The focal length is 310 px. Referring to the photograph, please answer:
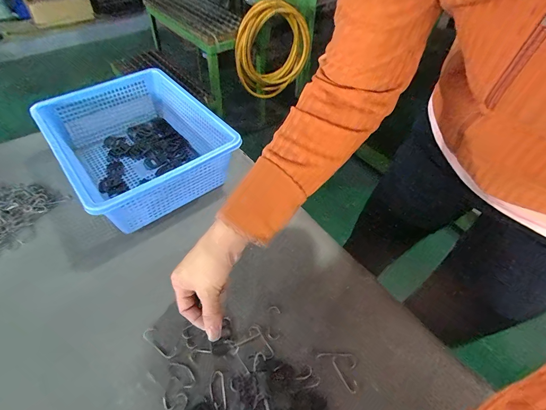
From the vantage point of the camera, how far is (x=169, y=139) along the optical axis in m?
0.62

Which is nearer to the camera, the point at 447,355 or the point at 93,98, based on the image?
the point at 447,355

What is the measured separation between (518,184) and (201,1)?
230.2cm

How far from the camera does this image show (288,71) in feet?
5.05

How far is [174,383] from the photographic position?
1.148ft

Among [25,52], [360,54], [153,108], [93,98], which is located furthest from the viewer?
[25,52]

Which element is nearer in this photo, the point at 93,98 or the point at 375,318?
the point at 375,318

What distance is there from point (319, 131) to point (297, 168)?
0.142 ft

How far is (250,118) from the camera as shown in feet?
5.50

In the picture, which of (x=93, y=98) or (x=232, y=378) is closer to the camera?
(x=232, y=378)

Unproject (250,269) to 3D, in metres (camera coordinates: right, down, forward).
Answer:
(-0.032, 0.090, 0.438)

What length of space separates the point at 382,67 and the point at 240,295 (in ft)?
1.03

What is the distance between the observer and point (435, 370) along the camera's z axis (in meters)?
0.37

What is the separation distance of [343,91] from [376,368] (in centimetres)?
31.5

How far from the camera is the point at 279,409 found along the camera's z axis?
13.15 inches

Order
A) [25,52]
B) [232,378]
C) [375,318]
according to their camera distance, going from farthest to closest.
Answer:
1. [25,52]
2. [375,318]
3. [232,378]

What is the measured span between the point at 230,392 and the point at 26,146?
604 millimetres

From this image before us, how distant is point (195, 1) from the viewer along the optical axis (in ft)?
6.62

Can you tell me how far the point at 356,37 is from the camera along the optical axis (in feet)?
0.87

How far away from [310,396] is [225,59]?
4.465 ft

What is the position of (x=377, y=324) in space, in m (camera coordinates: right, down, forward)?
(0.133, 0.153, 0.406)

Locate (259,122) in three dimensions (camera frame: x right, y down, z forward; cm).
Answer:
(-7.6, -46.4, 172.6)

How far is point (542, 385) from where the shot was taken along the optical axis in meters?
0.20
